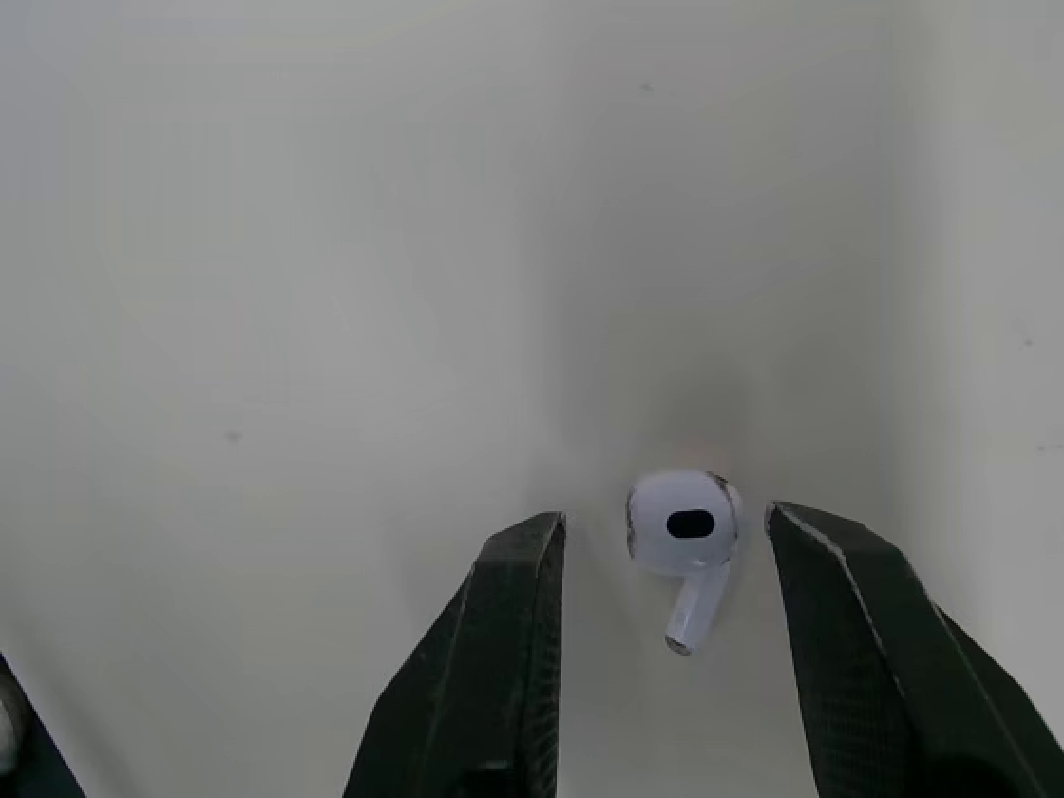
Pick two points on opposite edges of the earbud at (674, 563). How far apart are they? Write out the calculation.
True size ≈ 1.2 cm
Edge pixels: (639, 563), (728, 563)
Size in pixels = 728 - 639 = 89 px
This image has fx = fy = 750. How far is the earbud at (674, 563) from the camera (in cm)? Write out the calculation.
Depth = focal length * true size / size in pixels = 750 * 1.2 / 89 = 10.1 cm
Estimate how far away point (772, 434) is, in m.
0.101
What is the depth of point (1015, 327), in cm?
9.7
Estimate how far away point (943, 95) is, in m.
0.087
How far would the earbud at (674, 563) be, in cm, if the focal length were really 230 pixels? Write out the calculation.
Depth = focal length * true size / size in pixels = 230 * 1.2 / 89 = 3.1 cm
